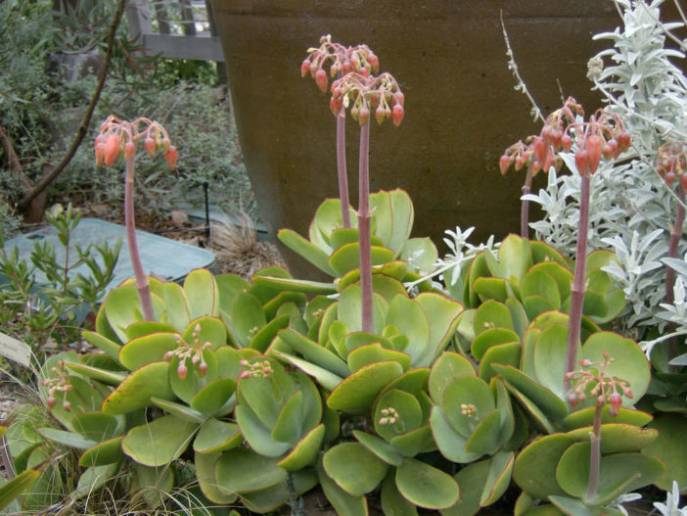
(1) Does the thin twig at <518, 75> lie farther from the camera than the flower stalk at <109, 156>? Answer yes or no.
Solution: yes
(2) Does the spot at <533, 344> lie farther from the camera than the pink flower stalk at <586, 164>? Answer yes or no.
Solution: yes
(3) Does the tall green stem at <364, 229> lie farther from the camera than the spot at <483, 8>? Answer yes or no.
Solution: no
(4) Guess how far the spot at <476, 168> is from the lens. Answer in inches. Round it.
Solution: That's 71 inches.
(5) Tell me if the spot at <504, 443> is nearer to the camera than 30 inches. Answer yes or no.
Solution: no
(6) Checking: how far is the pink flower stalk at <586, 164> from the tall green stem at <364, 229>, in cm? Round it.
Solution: They're about 32 centimetres apart.
